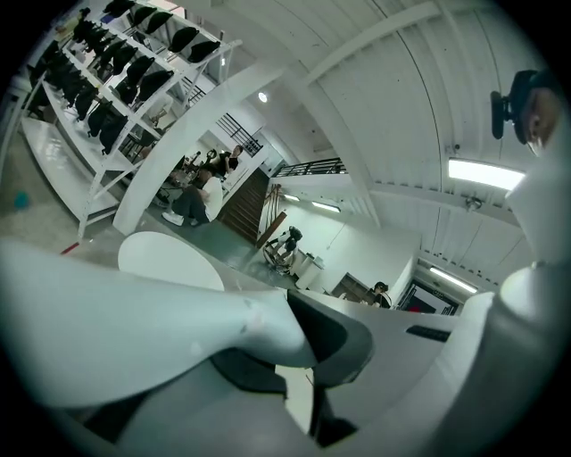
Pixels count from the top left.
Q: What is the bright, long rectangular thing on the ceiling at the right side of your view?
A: Light
Q: How far back from the lens is the point at (339, 192)?
A: Roughly 3.19 m
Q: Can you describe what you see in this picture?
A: A fisheye view of a large white industrial room with a rack of dark items, a few people, a staircase and ceiling lights, seen past blurry pale surfaces and a dark gripper-like part up close.
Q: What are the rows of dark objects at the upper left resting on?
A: A white rack
